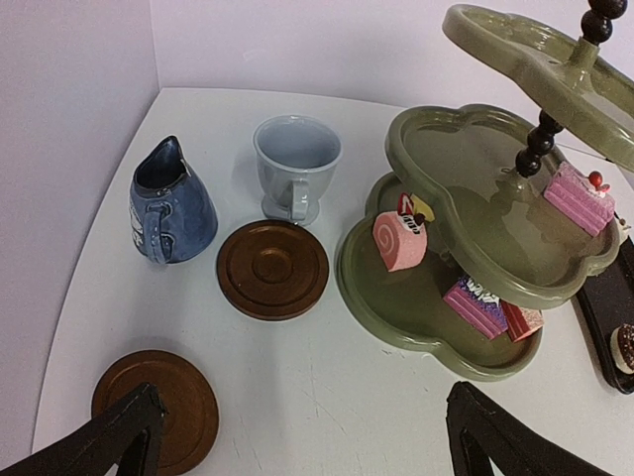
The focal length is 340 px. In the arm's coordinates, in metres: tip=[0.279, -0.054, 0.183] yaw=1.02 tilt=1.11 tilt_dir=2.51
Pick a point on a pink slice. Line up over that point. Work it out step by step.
Pink slice: pixel (578, 198)
Spot straight below the gripper: (273, 438)
Error right in the image: about 0.243 m
Error up in the image: about 0.148 m
Image right, in the arm's axes = (cos(yaw), sin(yaw)) = (cos(1.02), sin(1.02)) = (0.523, 0.852)
Image up, in the arm's axes = (-sin(yaw), cos(yaw)) = (-0.852, 0.523)
Move = error right * image right + error up * image up = 0.243 * (0.523, 0.852) + 0.148 * (-0.852, 0.523) = (0.001, 0.284) m
Target = tip + move = (0.279, -0.054) + (0.001, 0.284) = (0.280, 0.230) m
Length of the move = sqrt(0.001^2 + 0.284^2) = 0.284 m
Lined up to begin with (within 0.02 m)? 0.284 >= 0.02, so no
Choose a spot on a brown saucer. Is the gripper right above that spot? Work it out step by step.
Brown saucer: pixel (188, 409)
Spot straight below the gripper: (273, 438)
Error right in the image: about -0.069 m
Error up in the image: about 0.017 m
Image right, in the arm's axes = (cos(yaw), sin(yaw)) = (cos(1.02), sin(1.02)) = (0.523, 0.852)
Image up, in the arm's axes = (-sin(yaw), cos(yaw)) = (-0.852, 0.523)
Move = error right * image right + error up * image up = -0.069 * (0.523, 0.852) + 0.017 * (-0.852, 0.523) = (-0.051, -0.050) m
Target = tip + move = (0.279, -0.054) + (-0.051, -0.050) = (0.228, -0.104) m
Length of the move = sqrt((-0.051)^2 + (-0.050)^2) = 0.071 m
Lined up (within 0.02 m)? 0.071 >= 0.02, so no
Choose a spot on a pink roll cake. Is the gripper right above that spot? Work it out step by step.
Pink roll cake: pixel (399, 241)
Spot straight below the gripper: (273, 438)
Error right in the image: about 0.111 m
Error up in the image: about 0.174 m
Image right, in the arm's axes = (cos(yaw), sin(yaw)) = (cos(1.02), sin(1.02)) = (0.523, 0.852)
Image up, in the arm's axes = (-sin(yaw), cos(yaw)) = (-0.852, 0.523)
Move = error right * image right + error up * image up = 0.111 * (0.523, 0.852) + 0.174 * (-0.852, 0.523) = (-0.090, 0.186) m
Target = tip + move = (0.279, -0.054) + (-0.090, 0.186) = (0.189, 0.132) m
Length of the move = sqrt((-0.090)^2 + 0.186^2) = 0.207 m
Lined up (within 0.02 m)? 0.207 >= 0.02, so no
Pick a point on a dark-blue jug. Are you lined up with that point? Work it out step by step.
Dark-blue jug: pixel (170, 208)
Spot straight below the gripper: (273, 438)
Error right in the image: about -0.102 m
Error up in the image: about 0.172 m
Image right, in the arm's axes = (cos(yaw), sin(yaw)) = (cos(1.02), sin(1.02)) = (0.523, 0.852)
Image up, in the arm's axes = (-sin(yaw), cos(yaw)) = (-0.852, 0.523)
Move = error right * image right + error up * image up = -0.102 * (0.523, 0.852) + 0.172 * (-0.852, 0.523) = (-0.200, 0.003) m
Target = tip + move = (0.279, -0.054) + (-0.200, 0.003) = (0.079, -0.051) m
Length of the move = sqrt((-0.200)^2 + 0.003^2) = 0.200 m
Lined up (within 0.02 m)? 0.200 >= 0.02, so no
